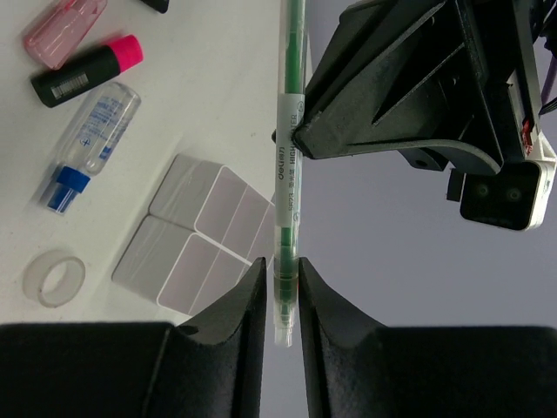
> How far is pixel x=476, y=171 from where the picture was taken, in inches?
7.1
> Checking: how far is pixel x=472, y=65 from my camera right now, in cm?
14.0
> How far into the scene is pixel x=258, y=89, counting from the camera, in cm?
61.7
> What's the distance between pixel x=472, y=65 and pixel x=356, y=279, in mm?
678
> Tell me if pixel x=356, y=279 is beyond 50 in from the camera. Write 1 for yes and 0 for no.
0
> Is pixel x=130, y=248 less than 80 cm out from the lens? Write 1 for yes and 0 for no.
1
